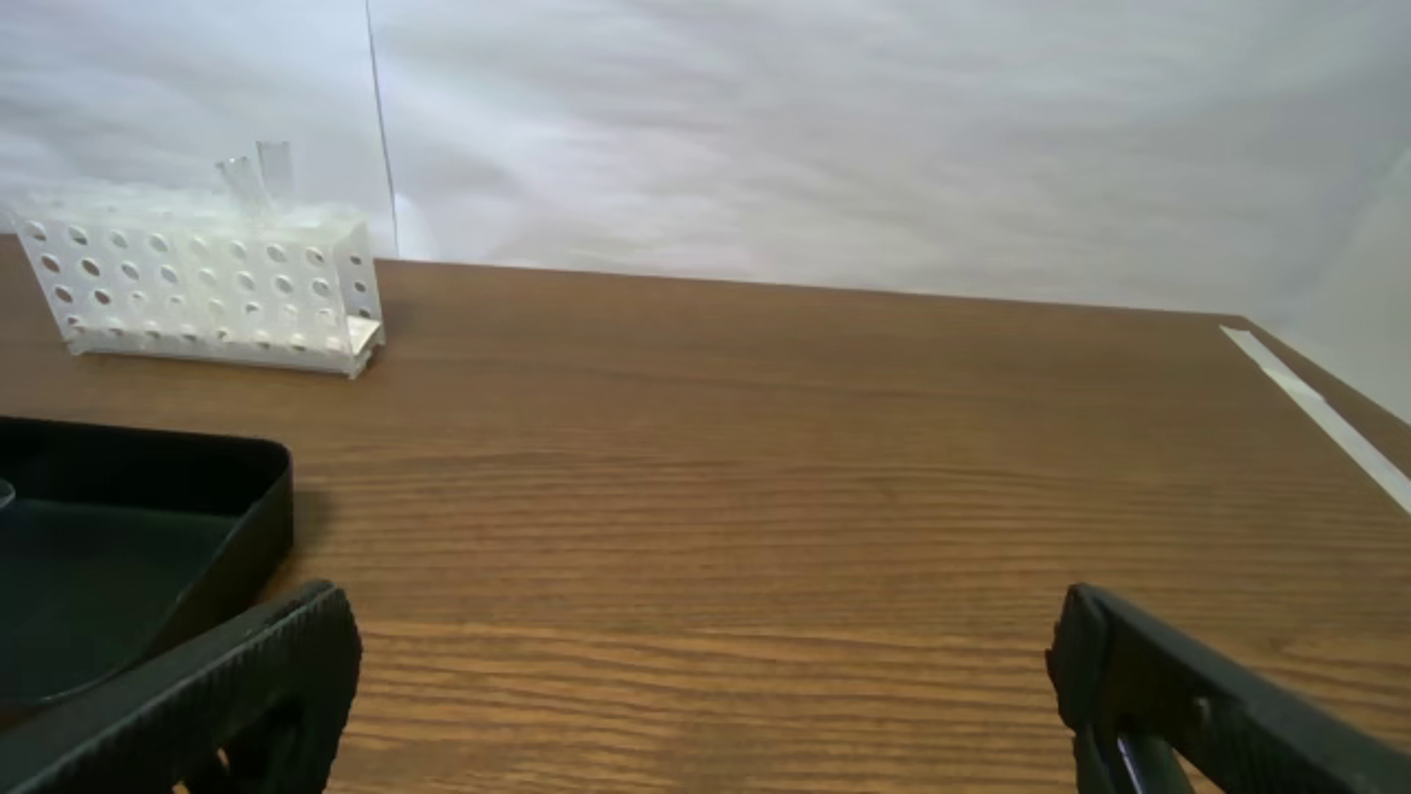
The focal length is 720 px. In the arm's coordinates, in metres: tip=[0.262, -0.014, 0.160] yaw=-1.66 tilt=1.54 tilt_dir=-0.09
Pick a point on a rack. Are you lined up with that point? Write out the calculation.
Rack: pixel (210, 283)
Spot straight below the gripper: below the picture
Error right in the picture ≈ -0.288 m
Error up in the picture ≈ 0.324 m
Picture right, in the arm's axes = (cos(yaw), sin(yaw)) = (cos(-1.66), sin(-1.66)) = (-0.089, -0.996)
Picture up, in the arm's axes = (-sin(yaw), cos(yaw)) = (0.996, -0.089)
Move = error right × picture right + error up × picture up = -0.288 × (-0.089, -0.996) + 0.324 × (0.996, -0.089) = (0.348, 0.258) m
Goal = tip + move = (0.262, -0.014) + (0.348, 0.258) = (0.610, 0.244) m
Distance to move = √(0.348² + 0.258²) = 0.433 m
Lined up (within 0.02 m)? 0.433 ≥ 0.02, so no
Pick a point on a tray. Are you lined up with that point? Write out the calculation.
Tray: pixel (155, 455)
Spot straight below the gripper: below the picture
Error right in the picture ≈ -0.241 m
Error up in the picture ≈ 0.193 m
Picture right, in the arm's axes = (cos(yaw), sin(yaw)) = (cos(-1.66), sin(-1.66)) = (-0.089, -0.996)
Picture up, in the arm's axes = (-sin(yaw), cos(yaw)) = (0.996, -0.089)
Move = error right × picture right + error up × picture up = -0.241 × (-0.089, -0.996) + 0.193 × (0.996, -0.089) = (0.214, 0.223) m
Goal = tip + move = (0.262, -0.014) + (0.214, 0.223) = (0.476, 0.209) m
Distance to move = √(0.214² + 0.223²) = 0.309 m
Lined up (within 0.02 m)? 0.309 ≥ 0.02, so no
